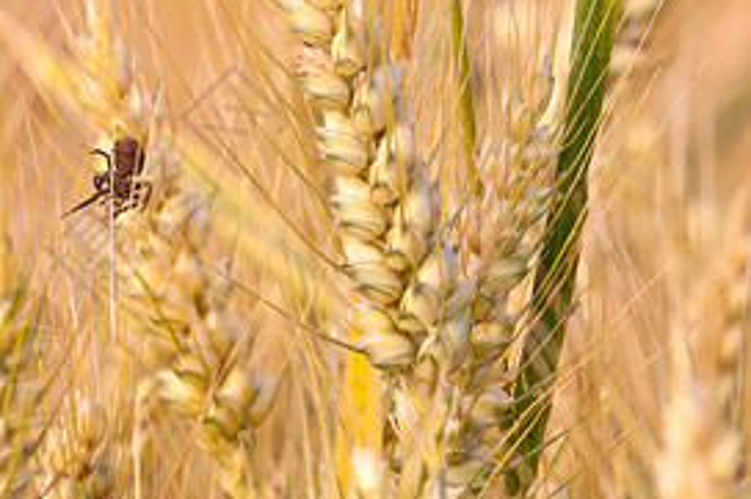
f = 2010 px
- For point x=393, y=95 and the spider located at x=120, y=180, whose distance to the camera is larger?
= spider located at x=120, y=180
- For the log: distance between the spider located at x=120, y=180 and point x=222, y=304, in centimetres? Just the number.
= 2.7
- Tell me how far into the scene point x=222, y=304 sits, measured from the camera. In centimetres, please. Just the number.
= 32.6
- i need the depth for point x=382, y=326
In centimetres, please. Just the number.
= 28.2
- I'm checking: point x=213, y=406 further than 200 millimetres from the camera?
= Yes.
